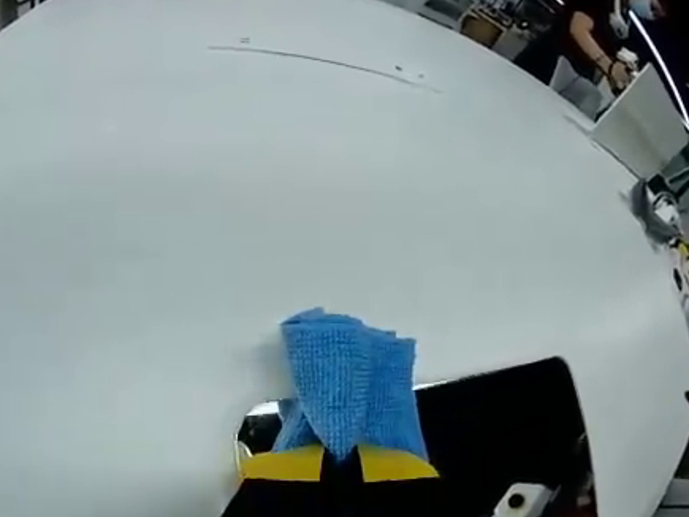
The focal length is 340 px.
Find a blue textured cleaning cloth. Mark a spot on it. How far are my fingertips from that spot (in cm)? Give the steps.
Where the fingertips would meet: pixel (326, 438), depth ~ 12.4 cm
Blue textured cleaning cloth: pixel (349, 365), depth ~ 12.5 cm
Forward = object depth - fingertip depth = 12.5 - 12.4 = 0.1 cm
Right of the fingertips ~ 0.9 cm
Down from the fingertips ~ -2.9 cm
Straight-line distance = sqrt(forward**2 + right**2 + down**2) = sqrt(0.1**2 + 0.9**2 + (-2.9)**2) = 3.0 cm
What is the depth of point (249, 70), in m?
0.265
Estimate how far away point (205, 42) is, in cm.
28.4
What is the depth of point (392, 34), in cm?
47.8
